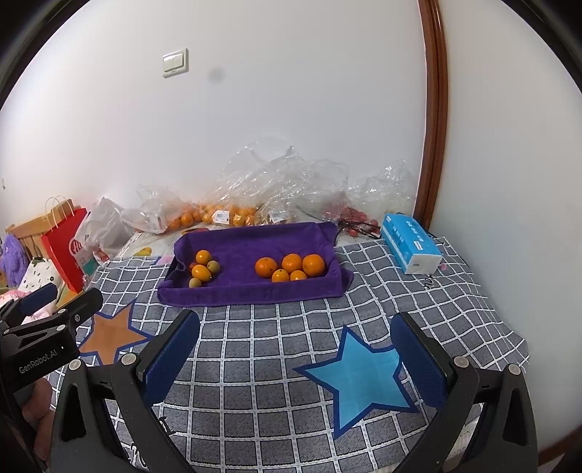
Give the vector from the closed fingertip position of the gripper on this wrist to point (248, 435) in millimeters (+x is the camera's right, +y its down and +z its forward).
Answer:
(-57, 184, 61)

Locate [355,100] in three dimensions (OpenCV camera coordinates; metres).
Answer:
(0.173, -0.426, 0.528)

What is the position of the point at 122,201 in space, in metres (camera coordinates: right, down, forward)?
(-0.655, -0.175, 0.646)

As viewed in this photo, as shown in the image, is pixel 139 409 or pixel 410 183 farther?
pixel 410 183

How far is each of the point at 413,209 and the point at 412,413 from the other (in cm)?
67.6

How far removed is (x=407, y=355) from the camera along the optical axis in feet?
0.279

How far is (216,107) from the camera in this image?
1.713ft

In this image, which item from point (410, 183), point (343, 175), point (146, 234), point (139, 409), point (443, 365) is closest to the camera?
point (139, 409)

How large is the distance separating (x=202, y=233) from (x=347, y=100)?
539mm

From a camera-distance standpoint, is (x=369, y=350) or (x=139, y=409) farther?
(x=369, y=350)

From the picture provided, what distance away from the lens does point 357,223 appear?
56.8 cm

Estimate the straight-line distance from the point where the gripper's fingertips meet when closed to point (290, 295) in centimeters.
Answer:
25.2

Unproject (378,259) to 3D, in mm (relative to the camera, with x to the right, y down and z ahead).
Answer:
(179, 26, 459)

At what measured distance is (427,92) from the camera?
1.614 feet

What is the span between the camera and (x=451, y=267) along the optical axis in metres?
0.442

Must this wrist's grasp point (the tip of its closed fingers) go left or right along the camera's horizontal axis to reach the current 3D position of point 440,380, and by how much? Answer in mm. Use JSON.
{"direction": "right", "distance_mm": 50}

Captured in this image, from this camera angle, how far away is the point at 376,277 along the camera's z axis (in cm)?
42.3

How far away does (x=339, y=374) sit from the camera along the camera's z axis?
0.261 meters

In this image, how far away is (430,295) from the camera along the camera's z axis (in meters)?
0.365

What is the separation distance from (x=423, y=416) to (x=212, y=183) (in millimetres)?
690

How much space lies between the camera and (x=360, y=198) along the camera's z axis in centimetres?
61.5

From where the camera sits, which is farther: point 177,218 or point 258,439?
point 177,218

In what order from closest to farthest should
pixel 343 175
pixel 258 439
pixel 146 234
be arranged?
pixel 258 439 → pixel 343 175 → pixel 146 234

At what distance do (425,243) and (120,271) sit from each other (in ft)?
2.305

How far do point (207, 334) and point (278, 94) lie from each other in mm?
604

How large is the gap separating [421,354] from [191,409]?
0.280 metres

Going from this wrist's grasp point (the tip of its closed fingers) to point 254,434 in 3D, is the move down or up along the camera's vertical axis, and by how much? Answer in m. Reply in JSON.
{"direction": "down", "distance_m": 0.182}
